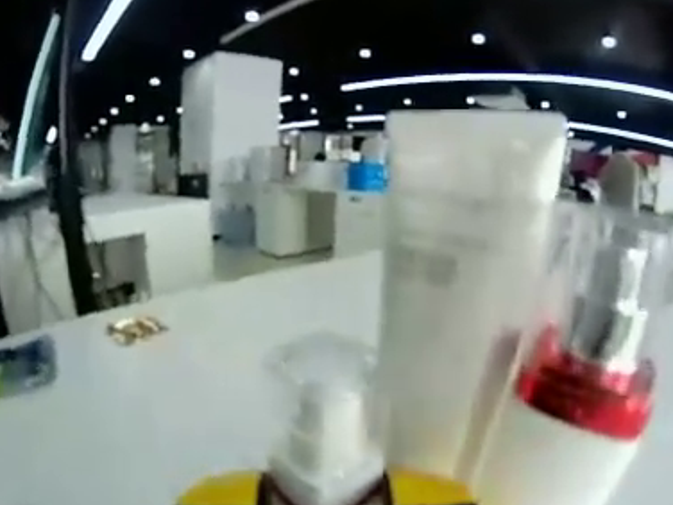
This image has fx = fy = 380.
Query: Straight-line distance, the surface at (539, 258) to the surface at (278, 314) in cm?
Result: 37.8 cm
Query: Judge whether the surface at (534, 325) lies more than 5 cm away from the camera.
Result: yes
Query: Out of the surface at (138, 11) and the surface at (539, 258), which one is the farther away?
Result: the surface at (138, 11)
